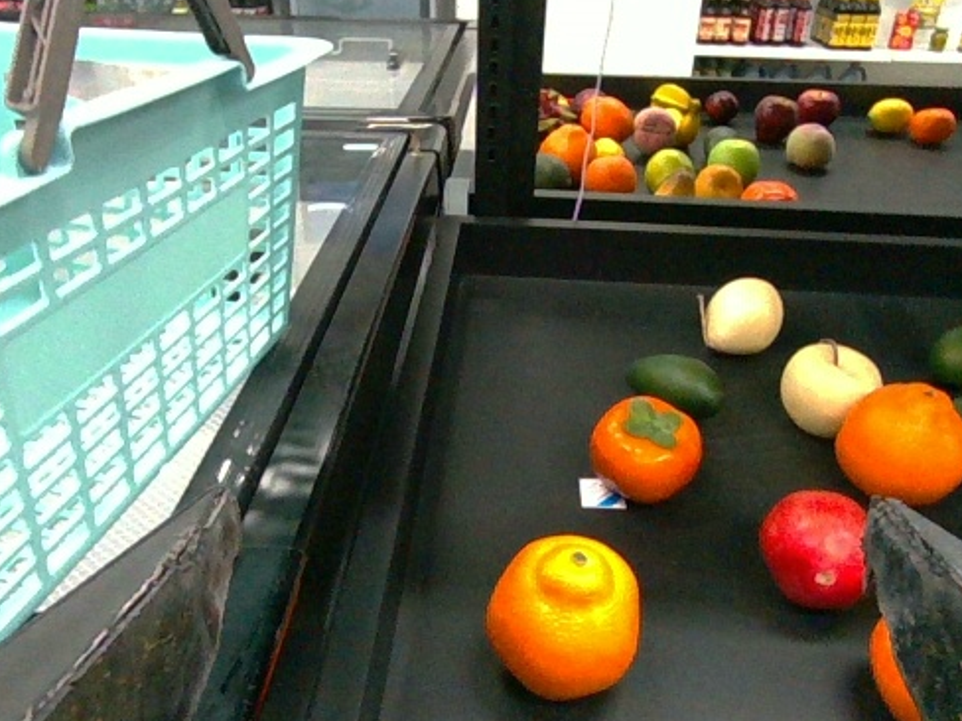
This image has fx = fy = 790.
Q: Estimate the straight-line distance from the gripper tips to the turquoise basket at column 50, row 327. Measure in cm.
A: About 25.2 cm from the turquoise basket at column 50, row 327.
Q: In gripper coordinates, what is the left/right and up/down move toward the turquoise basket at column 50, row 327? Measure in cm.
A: It's 16.7 cm left and 6.6 cm down in the gripper's frame.
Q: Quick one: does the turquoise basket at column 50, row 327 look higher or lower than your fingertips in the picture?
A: In the picture, the turquoise basket at column 50, row 327 appears higher than the fingertips.
